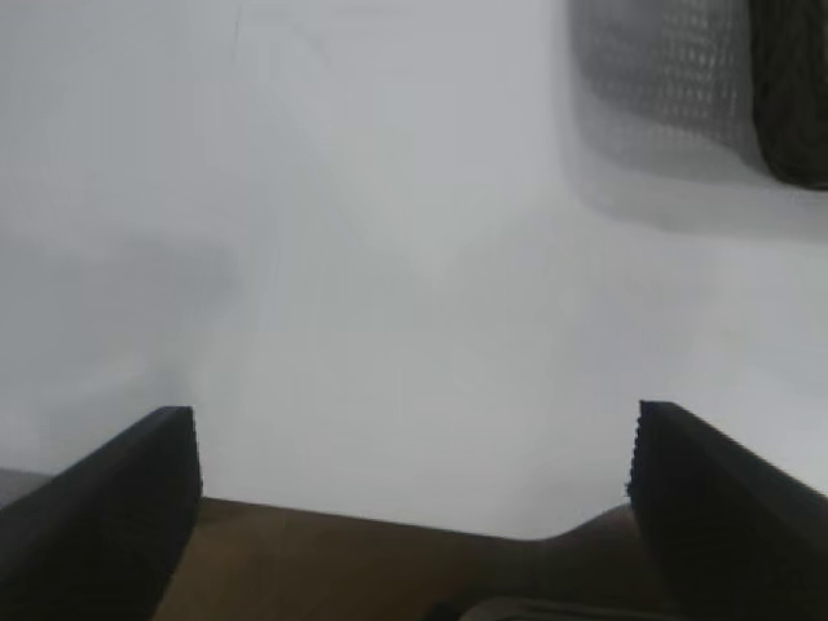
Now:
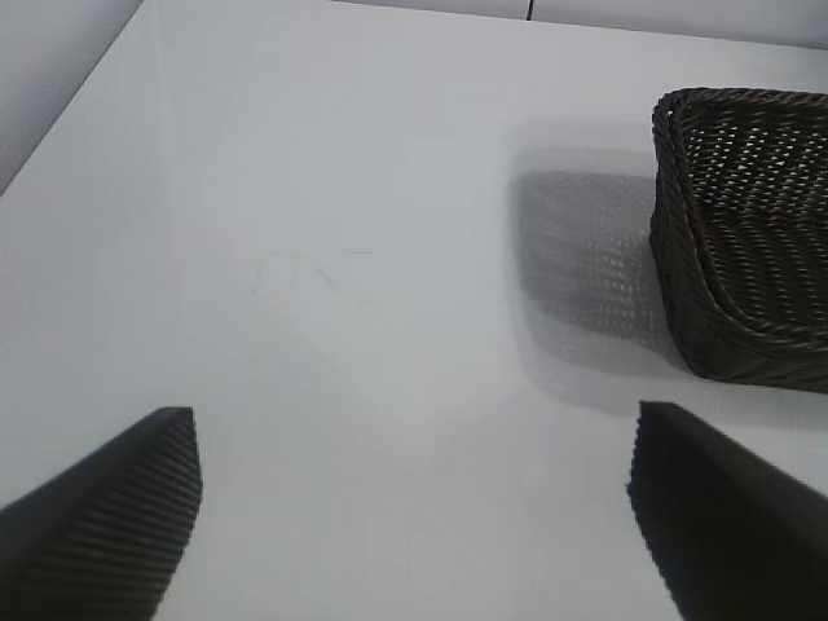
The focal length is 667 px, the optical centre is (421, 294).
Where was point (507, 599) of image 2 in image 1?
[529, 439]
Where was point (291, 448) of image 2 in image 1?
[291, 272]
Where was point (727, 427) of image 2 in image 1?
[804, 246]
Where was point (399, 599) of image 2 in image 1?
[413, 438]
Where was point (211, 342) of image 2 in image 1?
[187, 138]
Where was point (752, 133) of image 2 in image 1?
out of view
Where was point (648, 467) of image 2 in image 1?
on the gripper
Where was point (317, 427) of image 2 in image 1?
[320, 247]
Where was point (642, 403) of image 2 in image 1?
[706, 217]
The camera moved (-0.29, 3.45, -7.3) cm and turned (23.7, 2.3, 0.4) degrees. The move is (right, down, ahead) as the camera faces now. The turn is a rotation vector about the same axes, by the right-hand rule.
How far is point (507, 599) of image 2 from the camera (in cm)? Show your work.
In image 1: (529, 439)
Lens distortion: small
Corrected for the turn = (529, 439) rotated by (-23.7, -2.3, -0.4) degrees = (523, 775)
Shift in y = 775 - 599 = 176 px
Pixels from centre = 775 - 294 = 481 px
Depth = (focal length * move down - pixels from centre * move ahead) / shift = (667 * 3.45 - 481 * (-7.3)) / 176 = (2301.15 - (-3511.3)) / 176 = 5812.45 / 176 = 33.0 cm
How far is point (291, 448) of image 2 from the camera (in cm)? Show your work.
In image 1: (291, 272)
Lens distortion: small
Corrected for the turn = (291, 272) rotated by (-23.7, -2.3, -0.4) degrees = (252, 563)
Shift in y = 563 - 448 = 115 px
Pixels from centre = 563 - 294 = 269 px
Depth = (focal length * move down - pixels from centre * move ahead) / shift = (667 * 3.45 - 269 * (-7.3)) / 115 = (2301.15 - (-1963.7)) / 115 = 4264.85 / 115 = 37.1 cm
